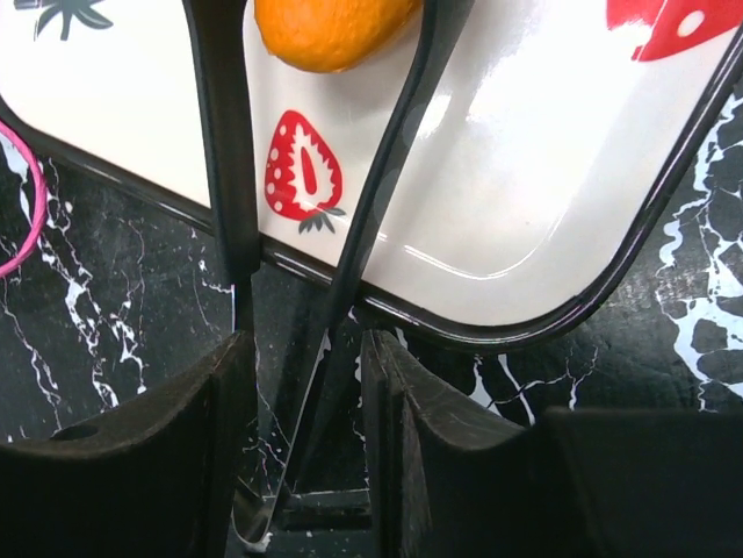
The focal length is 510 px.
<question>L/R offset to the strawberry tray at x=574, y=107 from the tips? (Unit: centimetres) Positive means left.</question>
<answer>-8.1</answer>
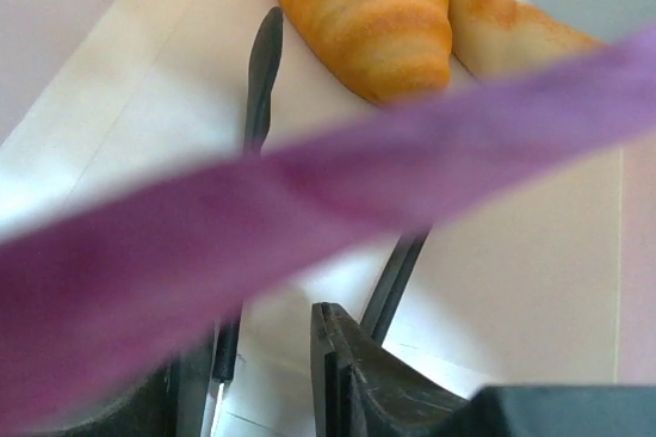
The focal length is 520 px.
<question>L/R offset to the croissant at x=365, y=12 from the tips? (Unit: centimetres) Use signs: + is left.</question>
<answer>-3.8</answer>
